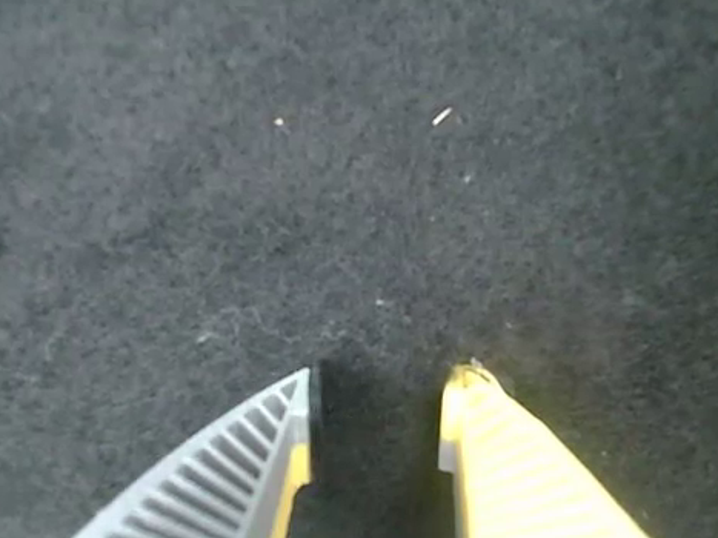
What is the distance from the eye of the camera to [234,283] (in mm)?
111

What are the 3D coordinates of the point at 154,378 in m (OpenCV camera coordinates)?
(-0.034, 0.018, 0.116)

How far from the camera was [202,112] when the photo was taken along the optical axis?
0.104m

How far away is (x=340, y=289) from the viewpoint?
0.112 metres

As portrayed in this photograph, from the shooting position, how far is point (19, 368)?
0.116 meters

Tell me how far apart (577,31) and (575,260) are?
3.4 cm

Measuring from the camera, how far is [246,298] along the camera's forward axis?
0.112 metres

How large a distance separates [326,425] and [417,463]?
17 millimetres

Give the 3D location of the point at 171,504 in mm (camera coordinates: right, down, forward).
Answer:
(-23, 29, 87)

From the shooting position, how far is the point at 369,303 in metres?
0.112

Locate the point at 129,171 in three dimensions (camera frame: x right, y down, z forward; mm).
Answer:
(-35, -15, 106)

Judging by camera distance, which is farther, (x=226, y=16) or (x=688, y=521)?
(x=688, y=521)

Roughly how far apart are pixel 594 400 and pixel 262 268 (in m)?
0.059

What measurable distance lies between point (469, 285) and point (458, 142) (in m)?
0.023

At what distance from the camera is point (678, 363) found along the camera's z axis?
0.115 m

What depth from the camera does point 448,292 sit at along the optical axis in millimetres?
112

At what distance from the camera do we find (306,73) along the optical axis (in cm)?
10.3

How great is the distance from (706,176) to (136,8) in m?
0.087

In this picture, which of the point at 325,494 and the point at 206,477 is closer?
the point at 206,477

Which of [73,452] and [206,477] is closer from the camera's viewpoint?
[206,477]

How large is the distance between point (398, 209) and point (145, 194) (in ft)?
0.128
